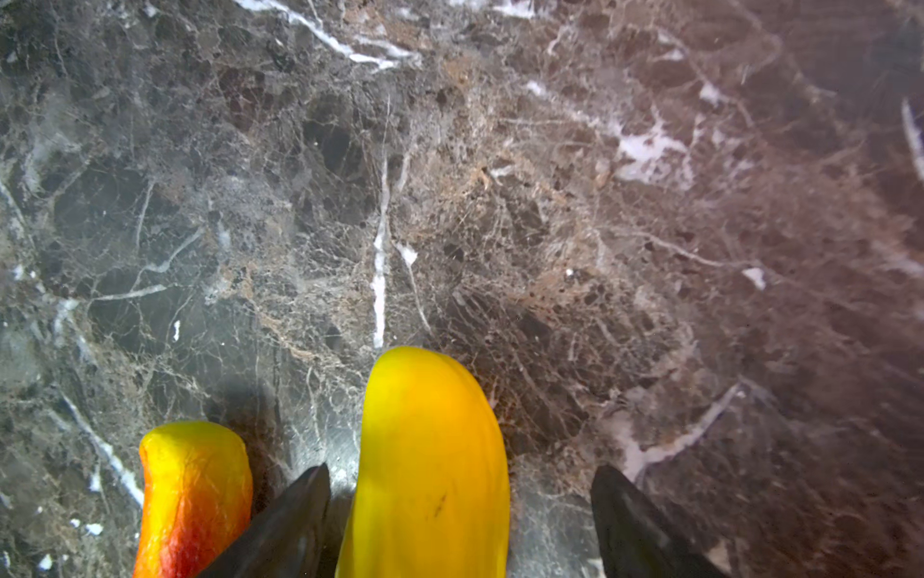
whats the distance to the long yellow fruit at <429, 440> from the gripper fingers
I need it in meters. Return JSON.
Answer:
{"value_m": 0.015}
